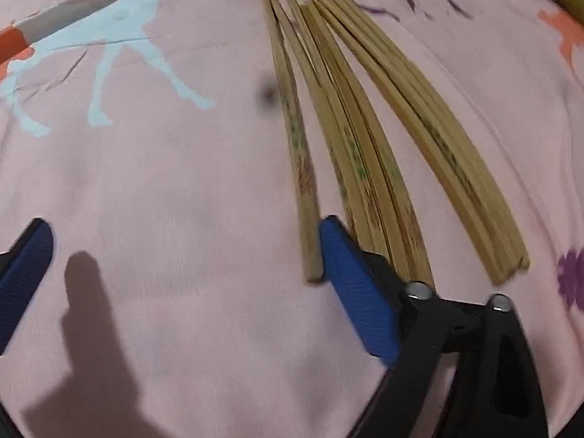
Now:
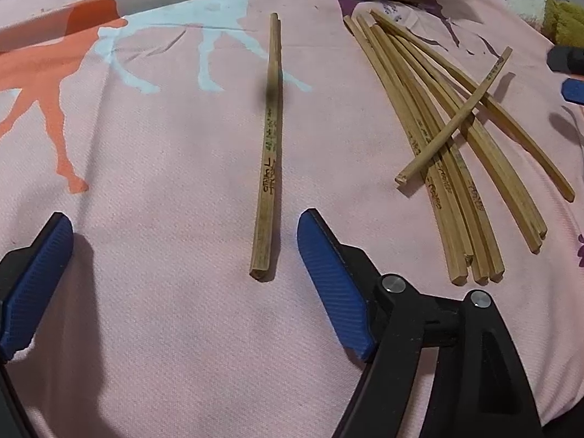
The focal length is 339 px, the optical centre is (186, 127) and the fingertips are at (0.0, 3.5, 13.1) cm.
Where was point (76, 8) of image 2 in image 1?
out of view
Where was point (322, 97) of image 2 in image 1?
[224, 112]
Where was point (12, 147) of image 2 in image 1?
out of view
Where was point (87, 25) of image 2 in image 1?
out of view
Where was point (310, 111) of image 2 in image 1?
[205, 134]
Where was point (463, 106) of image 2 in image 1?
[408, 99]
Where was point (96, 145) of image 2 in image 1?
out of view
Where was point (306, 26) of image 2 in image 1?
[220, 19]
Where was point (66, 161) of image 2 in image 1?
out of view
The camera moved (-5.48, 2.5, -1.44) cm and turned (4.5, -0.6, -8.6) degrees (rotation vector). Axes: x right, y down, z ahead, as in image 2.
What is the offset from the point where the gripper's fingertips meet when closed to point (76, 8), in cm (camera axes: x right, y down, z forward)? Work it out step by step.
Match in image 1: out of view, so can't triangulate
Depth ≈ 23.8 cm
Right of the camera ≈ -8.4 cm
Down from the camera ≈ -9.1 cm
From the fingertips = (right, down, depth) − fingertips = (-8.4, -9.1, 23.8) − (0.0, 3.5, 13.1) = (-8.4, -12.6, 10.7) cm
Between the fingers? no
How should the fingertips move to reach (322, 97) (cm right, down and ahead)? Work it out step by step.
Match in image 1: (224, 112)
Lens distortion: too large to triangulate
Depth ≈ 17.3 cm
Right of the camera ≈ 7.4 cm
Down from the camera ≈ -1.6 cm
From the fingertips = (right, down, depth) − fingertips = (7.4, -1.6, 17.3) − (0.0, 3.5, 13.1) = (7.4, -5.1, 4.2) cm
Between the fingers? no
